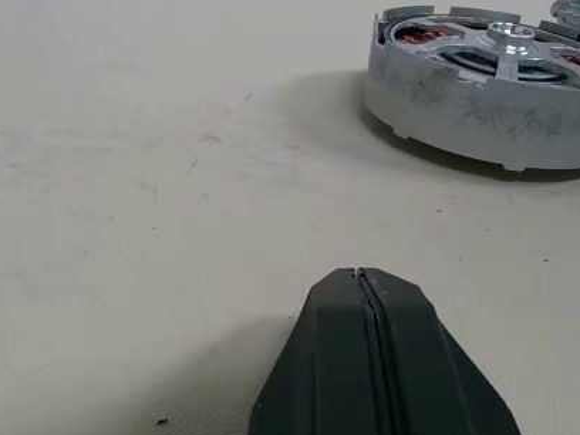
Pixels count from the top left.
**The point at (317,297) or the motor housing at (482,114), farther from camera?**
The motor housing at (482,114).

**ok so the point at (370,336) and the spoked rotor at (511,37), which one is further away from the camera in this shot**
The spoked rotor at (511,37), it's more distant.

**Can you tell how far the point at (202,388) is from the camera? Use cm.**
9.3 cm.

